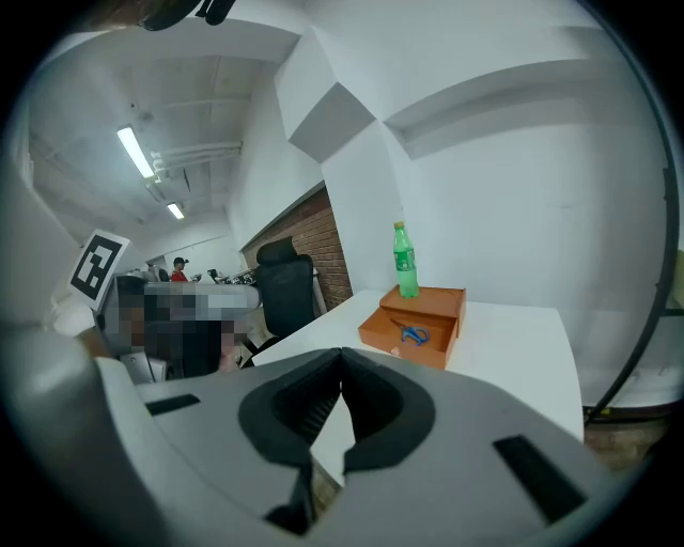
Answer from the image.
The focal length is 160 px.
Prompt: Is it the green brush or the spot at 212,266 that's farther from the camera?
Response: No green brush in this image.

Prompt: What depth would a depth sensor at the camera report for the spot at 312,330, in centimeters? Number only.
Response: 58.4

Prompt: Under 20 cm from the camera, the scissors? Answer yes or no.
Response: No.

